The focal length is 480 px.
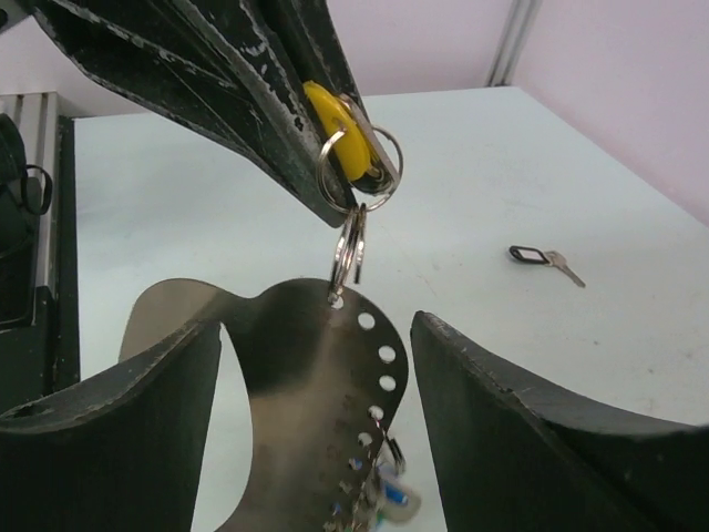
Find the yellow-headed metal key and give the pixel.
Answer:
(340, 120)

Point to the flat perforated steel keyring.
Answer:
[315,382]

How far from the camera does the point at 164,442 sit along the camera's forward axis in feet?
0.303

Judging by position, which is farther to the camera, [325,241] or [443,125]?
[443,125]

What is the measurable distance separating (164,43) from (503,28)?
34.10 inches

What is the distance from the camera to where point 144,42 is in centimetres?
9.4

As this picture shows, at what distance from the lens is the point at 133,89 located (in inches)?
4.44

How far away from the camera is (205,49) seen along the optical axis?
9.3cm

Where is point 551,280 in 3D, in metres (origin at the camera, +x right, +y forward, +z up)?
(0.197, 0.497, -0.015)

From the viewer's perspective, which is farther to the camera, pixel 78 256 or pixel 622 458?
pixel 78 256

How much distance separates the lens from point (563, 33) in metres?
0.755

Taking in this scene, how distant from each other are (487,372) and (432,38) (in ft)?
2.630

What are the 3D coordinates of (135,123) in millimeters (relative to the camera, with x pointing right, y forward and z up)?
(-285, 597, 185)

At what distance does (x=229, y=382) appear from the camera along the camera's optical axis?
14.09 inches

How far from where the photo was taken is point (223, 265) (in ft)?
1.454

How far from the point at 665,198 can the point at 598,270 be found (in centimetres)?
20.8

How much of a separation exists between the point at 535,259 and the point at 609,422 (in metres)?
0.466

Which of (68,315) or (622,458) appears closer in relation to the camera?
(622,458)

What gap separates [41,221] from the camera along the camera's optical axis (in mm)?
441
